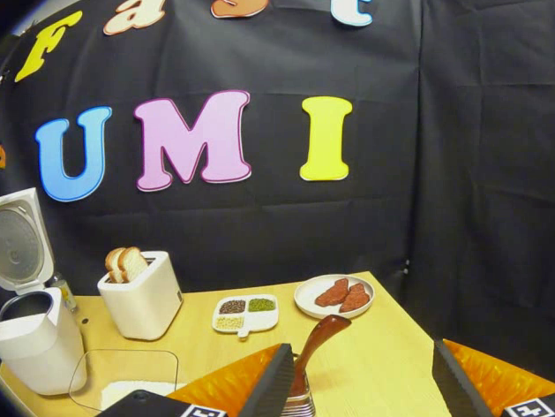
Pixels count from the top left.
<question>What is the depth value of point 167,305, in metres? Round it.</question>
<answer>The depth is 0.63 metres.</answer>
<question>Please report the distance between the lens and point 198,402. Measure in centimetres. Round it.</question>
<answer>About 8 centimetres.</answer>
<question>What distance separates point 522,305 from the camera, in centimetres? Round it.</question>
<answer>The depth is 54 centimetres.</answer>
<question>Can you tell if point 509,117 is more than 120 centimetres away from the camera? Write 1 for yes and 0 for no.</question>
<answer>0</answer>
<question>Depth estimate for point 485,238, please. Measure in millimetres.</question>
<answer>694 millimetres.</answer>
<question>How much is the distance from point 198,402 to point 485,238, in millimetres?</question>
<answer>Estimated: 907 millimetres.</answer>
